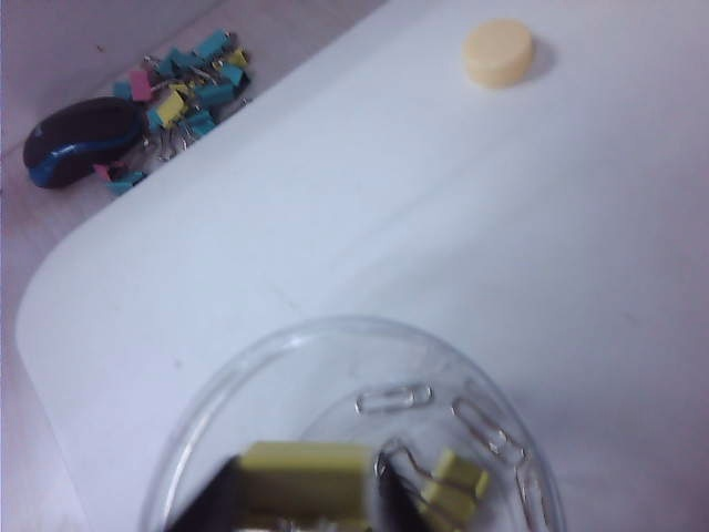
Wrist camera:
how much do i slide the jaws over and up or down so they're lined up on the yellow clip seen at column 451, row 495
[A] 1.4 inches to the right, 2.5 inches down
[B] 1.4 inches to the left, 2.5 inches up
[C] 1.4 inches to the left, 2.5 inches down
[D] 1.4 inches to the right, 2.5 inches up
Answer:
A
how much do i slide the jaws over and up or down so they're lined up on the blue clip seen at column 215, row 43
[A] 4.6 inches to the left, 0.8 inches up
[B] 4.6 inches to the right, 0.8 inches up
Answer:
A
If we only count the gripper's forward direction, how far is the pink clip seen at column 141, row 93 from the fingertips?
[A] 14.1 inches
[B] 30.3 inches
Answer:
A
How far in front of the end effector tip, along its axis, is the yellow clip seen at column 451, row 495?
[A] 0.7 inches
[B] 1.4 inches
Answer:
B
How far does the pink clip seen at column 141, row 93 sit to either side of the jaws?
[A] 7.0 inches to the right
[B] 7.0 inches to the left
Answer:
B
how much further forward from the fingertips to the blue clip seen at column 215, row 43
[A] 15.1 inches
[B] 3.1 inches
[C] 8.9 inches
[D] 5.3 inches
Answer:
A
